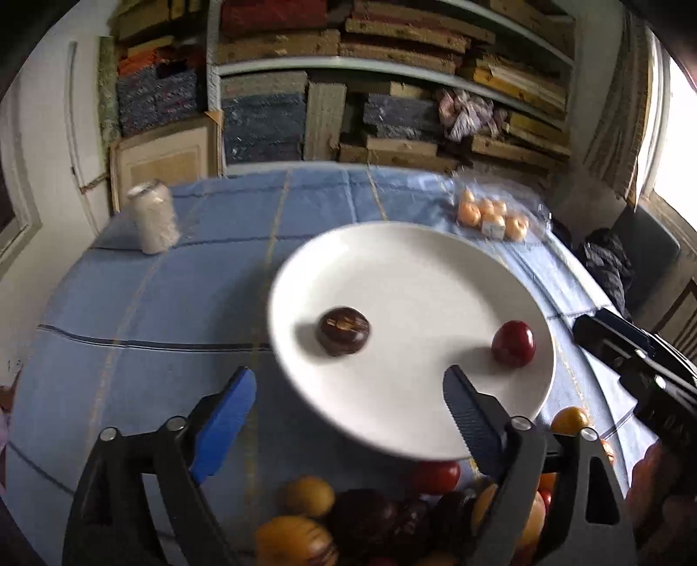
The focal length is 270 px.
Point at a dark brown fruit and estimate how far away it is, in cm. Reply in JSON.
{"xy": [343, 330], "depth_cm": 19.5}
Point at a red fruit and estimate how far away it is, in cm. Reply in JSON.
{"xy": [513, 343], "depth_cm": 19.4}
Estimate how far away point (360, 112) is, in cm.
108.3
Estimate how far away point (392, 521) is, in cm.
10.5
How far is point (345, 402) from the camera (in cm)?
16.7
